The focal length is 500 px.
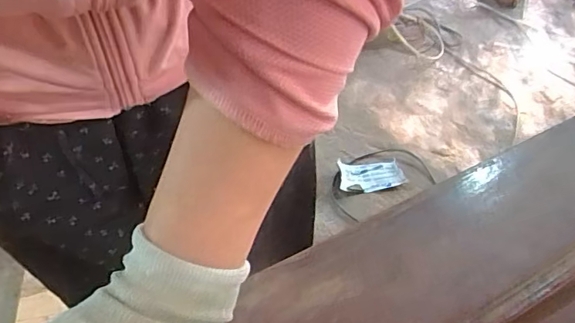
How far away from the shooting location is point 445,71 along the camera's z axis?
1854 millimetres

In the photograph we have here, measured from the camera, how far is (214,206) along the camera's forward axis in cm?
24.4

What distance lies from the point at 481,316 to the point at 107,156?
0.34 m

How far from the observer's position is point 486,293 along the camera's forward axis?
30.2 centimetres

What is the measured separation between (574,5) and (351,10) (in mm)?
2581

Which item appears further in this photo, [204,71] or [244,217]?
[244,217]

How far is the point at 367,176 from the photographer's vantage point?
1431 millimetres

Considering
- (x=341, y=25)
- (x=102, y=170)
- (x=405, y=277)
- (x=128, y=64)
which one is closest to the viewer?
(x=341, y=25)

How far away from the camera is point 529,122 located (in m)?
1.61

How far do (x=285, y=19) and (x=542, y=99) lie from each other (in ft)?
5.79

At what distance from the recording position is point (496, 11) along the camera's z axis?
220.3 cm

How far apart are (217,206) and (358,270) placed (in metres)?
0.12

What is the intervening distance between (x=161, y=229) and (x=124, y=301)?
4.0cm

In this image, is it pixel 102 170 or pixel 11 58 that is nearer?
pixel 11 58

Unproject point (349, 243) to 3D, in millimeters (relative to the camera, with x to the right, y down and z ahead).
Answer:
(42, 55, 334)

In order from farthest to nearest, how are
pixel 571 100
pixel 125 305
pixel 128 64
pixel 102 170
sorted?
pixel 571 100, pixel 102 170, pixel 128 64, pixel 125 305

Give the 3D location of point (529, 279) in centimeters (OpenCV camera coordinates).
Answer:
(15.4, 7.5, 30.7)

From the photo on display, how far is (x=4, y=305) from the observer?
1161 mm

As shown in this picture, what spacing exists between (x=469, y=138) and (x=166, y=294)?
1.44m

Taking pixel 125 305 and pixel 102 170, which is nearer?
pixel 125 305

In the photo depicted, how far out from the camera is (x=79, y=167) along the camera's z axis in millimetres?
460

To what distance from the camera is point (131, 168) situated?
502 millimetres

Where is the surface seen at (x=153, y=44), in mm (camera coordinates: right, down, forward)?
(-92, -80, 356)
